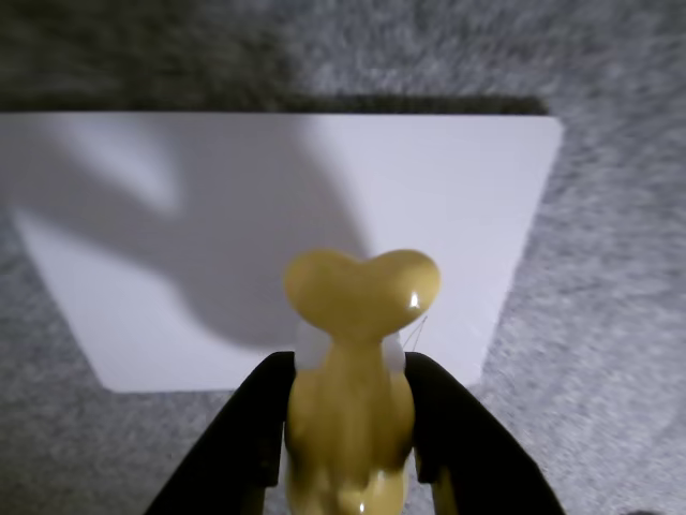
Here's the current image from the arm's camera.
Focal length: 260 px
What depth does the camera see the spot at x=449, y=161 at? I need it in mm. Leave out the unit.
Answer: 114
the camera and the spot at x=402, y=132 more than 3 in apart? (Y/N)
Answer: Y.
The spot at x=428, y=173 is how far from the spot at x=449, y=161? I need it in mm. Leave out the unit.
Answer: 10
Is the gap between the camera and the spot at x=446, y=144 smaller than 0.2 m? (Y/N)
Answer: Y.
